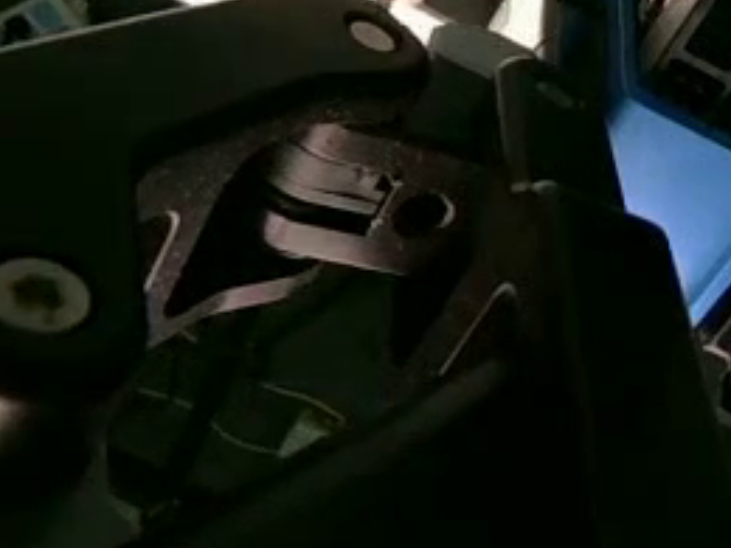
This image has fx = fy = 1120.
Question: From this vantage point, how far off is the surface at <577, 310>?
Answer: It's 8.5 centimeters away.

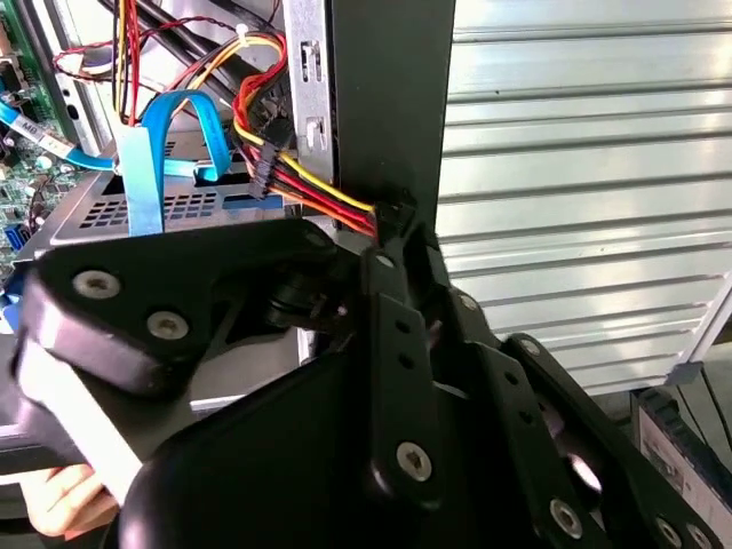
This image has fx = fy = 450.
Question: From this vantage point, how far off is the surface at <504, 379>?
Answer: It's 9.3 centimeters away.

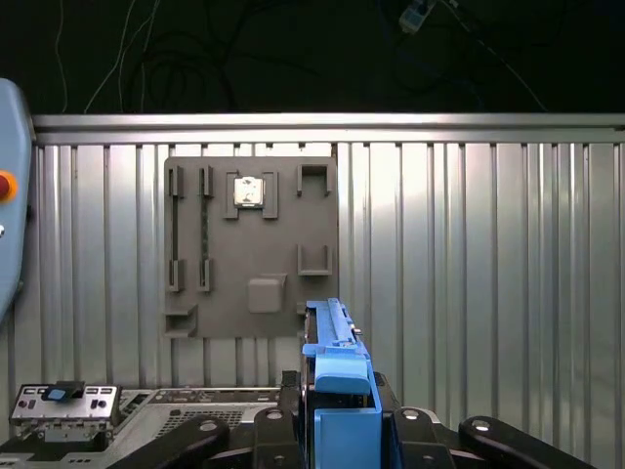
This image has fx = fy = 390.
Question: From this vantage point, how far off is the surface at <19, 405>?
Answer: It's 33.6 centimeters away.

